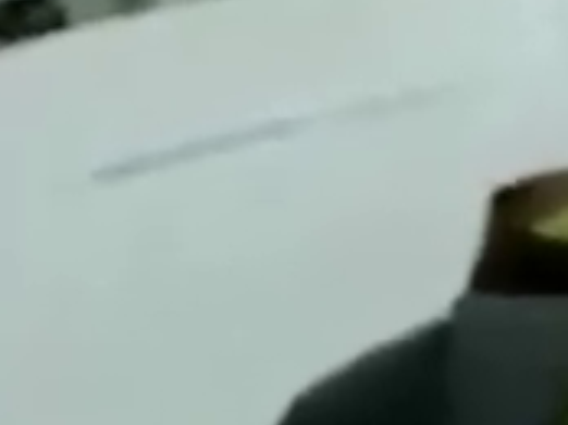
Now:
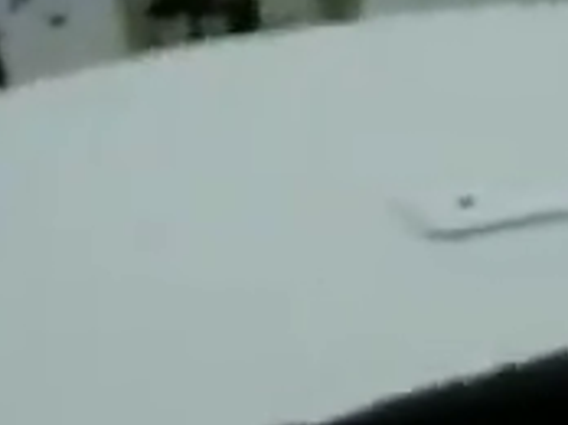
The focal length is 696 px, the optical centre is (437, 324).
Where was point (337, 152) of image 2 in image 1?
[54, 123]
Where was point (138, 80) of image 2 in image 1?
out of view
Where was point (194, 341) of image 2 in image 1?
out of view
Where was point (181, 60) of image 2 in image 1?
out of view
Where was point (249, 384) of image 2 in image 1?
out of view
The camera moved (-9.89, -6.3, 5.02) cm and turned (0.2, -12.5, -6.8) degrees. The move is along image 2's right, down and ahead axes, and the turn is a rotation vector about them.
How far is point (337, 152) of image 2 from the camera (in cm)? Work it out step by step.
Match in image 1: (54, 123)
Lens distortion: too large to triangulate
Estimated depth ≈ 45.9 cm
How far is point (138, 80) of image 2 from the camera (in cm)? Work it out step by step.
Match in image 1: out of view, so can't triangulate
Estimated depth ≈ 68.2 cm
